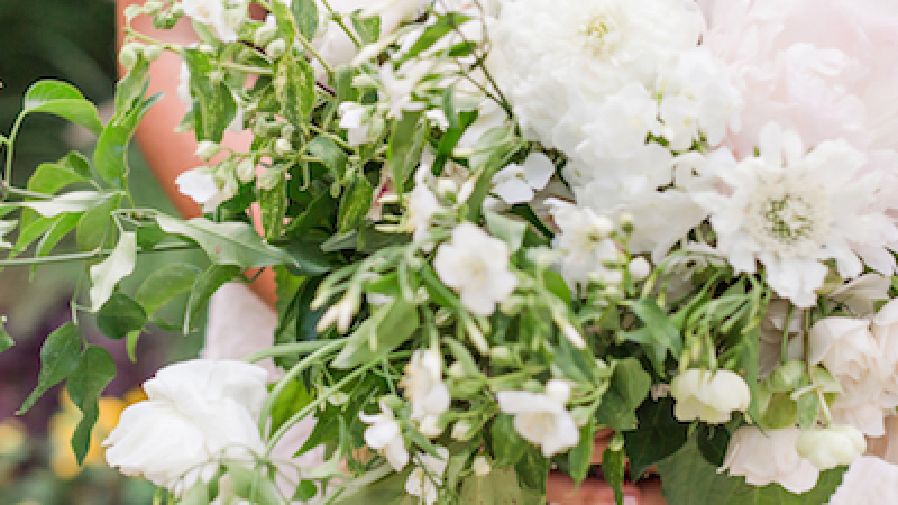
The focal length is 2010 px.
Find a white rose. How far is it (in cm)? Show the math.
Pixel: (191, 423)
Edge pixels: (111, 465), (266, 380)
Span in the image = √((266 - 111)² + (465 - 380)²) = 177 px
Real span ≈ 7.1 cm
Depth = focal length × real span / span in the image = 2010 × 7.1 / 177 = 80.6 cm
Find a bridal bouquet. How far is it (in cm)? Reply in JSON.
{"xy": [512, 207], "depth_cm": 86.1}
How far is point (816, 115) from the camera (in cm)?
81.4
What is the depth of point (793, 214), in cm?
79.5
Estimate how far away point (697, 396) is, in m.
0.814
